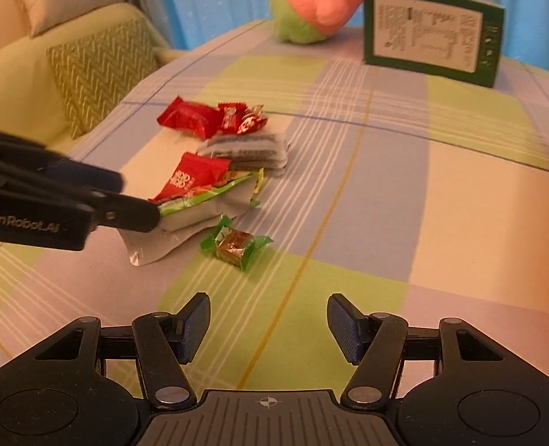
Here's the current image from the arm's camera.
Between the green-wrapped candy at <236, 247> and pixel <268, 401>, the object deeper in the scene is the green-wrapped candy at <236, 247>.
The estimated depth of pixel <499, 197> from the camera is 24 centimeters.
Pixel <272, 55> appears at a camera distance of 49 centimeters.
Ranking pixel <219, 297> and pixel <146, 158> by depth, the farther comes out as pixel <146, 158>.
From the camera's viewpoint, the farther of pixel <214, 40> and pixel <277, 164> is pixel <214, 40>.
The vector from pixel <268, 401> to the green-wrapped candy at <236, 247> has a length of 17 centimeters.
